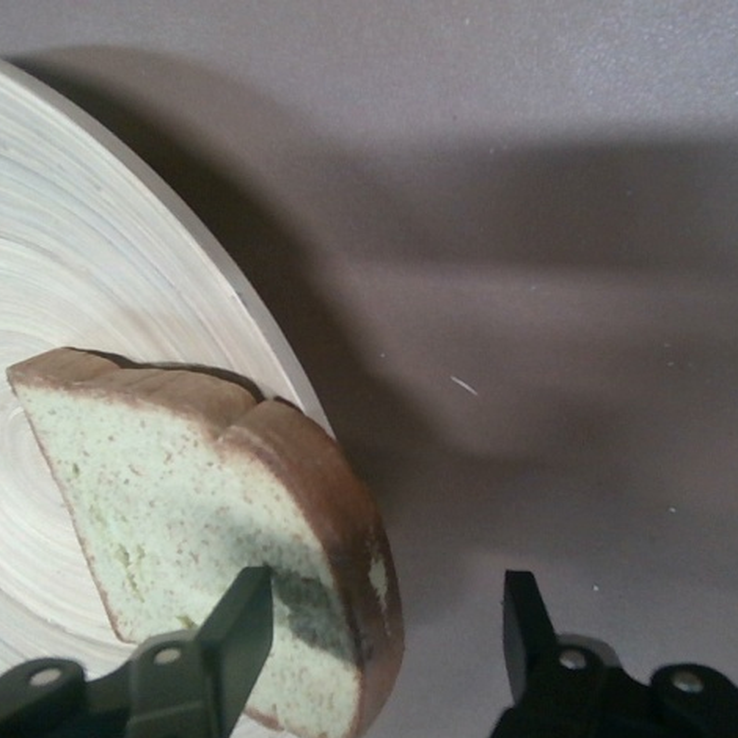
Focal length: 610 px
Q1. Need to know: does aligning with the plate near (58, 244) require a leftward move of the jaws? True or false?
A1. true

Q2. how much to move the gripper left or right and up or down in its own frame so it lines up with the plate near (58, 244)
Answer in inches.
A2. Move the gripper 4.1 in left and 3.9 in up.

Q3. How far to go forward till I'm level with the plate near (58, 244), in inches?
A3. The plate near (58, 244) is 1.4 in ahead.

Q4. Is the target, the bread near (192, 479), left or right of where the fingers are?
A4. Hmm, left.

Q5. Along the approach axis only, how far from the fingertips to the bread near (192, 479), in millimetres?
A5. Close to 6 mm.

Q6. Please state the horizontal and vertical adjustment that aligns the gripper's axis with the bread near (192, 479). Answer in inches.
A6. Move 2.1 in left and 1.3 in up.

